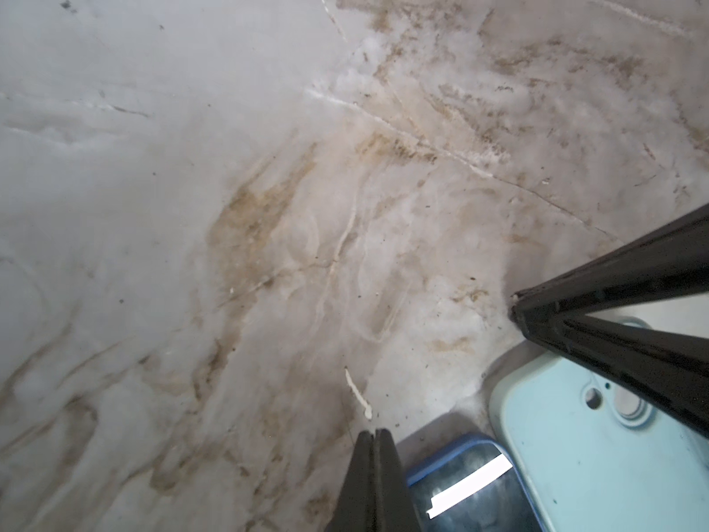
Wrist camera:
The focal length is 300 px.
Operator: What is the depth value of the point at (704, 374)? (in millimetres)
Robot: 80 mm.
Operator: What is the depth value of the point at (470, 207)? (in millimetres)
Robot: 128 mm.
Operator: What is the depth value of the point at (251, 330)? (in millimetres)
Robot: 110 mm.
Operator: What is the depth value of the point at (134, 412)? (in millimetres)
Robot: 102 mm.
Operator: What is the depth value of the point at (625, 96)? (in millimetres)
Robot: 148 mm.
Operator: What is the depth value of the point at (157, 381)? (in millimetres)
Robot: 104 mm.
Operator: Has the point at (691, 48) got more than 360 mm of space between it and the camera?
Robot: No.
